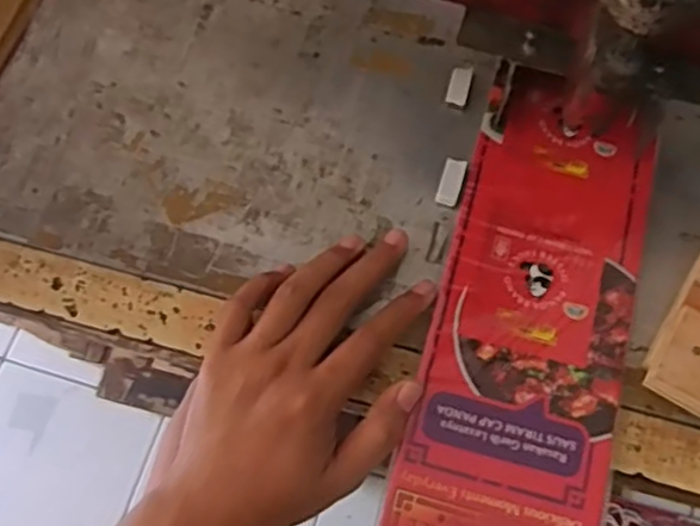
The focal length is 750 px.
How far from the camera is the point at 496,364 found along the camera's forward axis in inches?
15.47

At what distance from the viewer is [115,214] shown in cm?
42.9

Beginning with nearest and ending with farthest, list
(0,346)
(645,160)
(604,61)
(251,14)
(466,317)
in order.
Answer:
(604,61) < (466,317) < (645,160) < (251,14) < (0,346)

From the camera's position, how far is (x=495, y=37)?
1.426 feet

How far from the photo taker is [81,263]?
420 mm

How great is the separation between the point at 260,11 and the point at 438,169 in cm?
15.9

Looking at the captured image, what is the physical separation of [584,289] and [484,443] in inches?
4.11

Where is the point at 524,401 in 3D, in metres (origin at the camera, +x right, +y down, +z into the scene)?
(0.091, 0.073, 0.385)

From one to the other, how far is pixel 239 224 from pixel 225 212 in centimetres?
1.1

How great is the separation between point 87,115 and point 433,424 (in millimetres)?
272

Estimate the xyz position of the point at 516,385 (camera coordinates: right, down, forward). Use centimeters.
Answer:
(8.8, 6.5, 38.8)

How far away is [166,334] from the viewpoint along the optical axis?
0.406 m

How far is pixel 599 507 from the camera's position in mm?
362

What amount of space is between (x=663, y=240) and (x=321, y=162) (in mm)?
206

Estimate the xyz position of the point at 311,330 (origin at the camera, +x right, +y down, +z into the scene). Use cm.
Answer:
(-1.9, 3.5, 37.7)

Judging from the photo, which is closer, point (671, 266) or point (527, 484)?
point (527, 484)

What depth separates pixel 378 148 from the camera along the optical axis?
17.70 inches

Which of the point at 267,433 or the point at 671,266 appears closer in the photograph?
the point at 267,433

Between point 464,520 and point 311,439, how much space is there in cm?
8.5

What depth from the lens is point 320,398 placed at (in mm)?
361

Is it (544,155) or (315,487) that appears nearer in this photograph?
(315,487)

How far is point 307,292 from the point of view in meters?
0.389

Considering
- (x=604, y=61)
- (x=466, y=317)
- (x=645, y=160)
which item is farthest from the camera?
(x=645, y=160)
